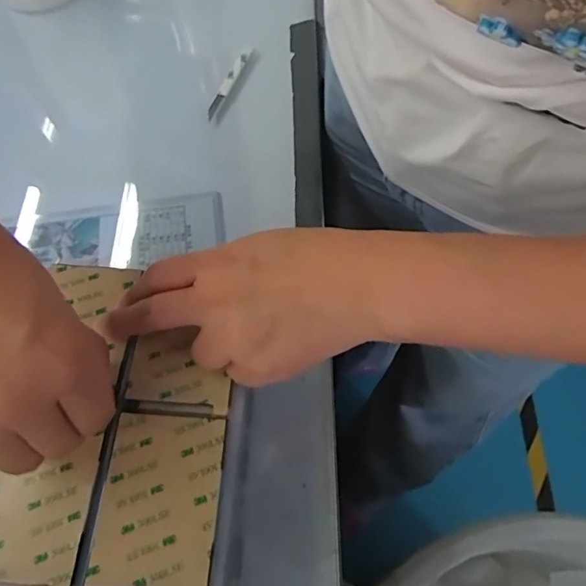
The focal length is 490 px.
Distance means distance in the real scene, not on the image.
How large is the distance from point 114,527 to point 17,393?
10.0cm

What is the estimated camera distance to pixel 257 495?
35.5 centimetres

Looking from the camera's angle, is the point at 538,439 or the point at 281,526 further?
the point at 538,439

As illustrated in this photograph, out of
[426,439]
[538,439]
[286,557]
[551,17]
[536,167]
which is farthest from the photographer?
[538,439]

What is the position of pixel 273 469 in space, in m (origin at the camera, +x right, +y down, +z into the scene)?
(-0.014, 0.128, 0.361)

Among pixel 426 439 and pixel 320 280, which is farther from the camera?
pixel 426 439

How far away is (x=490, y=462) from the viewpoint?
1.14m

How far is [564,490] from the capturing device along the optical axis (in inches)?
44.57

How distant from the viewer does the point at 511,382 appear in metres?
0.51

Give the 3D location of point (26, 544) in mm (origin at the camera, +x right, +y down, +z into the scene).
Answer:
(-136, 128, 253)

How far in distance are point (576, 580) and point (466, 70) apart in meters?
0.68

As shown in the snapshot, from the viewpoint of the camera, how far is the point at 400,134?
11.88 inches

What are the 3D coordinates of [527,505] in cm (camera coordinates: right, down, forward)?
(49.4, 44.6, 104.9)

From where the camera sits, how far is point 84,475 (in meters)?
0.27

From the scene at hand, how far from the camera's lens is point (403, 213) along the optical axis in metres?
0.52

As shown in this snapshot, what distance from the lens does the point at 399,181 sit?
35.5cm

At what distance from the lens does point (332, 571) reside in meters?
0.32

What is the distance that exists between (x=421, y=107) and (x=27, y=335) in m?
0.24

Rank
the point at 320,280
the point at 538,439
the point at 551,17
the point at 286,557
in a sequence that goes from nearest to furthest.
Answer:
the point at 551,17 → the point at 320,280 → the point at 286,557 → the point at 538,439

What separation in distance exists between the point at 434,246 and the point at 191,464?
173 mm

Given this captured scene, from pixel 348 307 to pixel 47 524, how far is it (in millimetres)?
193

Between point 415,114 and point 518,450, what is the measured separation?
1045mm

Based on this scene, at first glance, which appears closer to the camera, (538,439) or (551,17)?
(551,17)
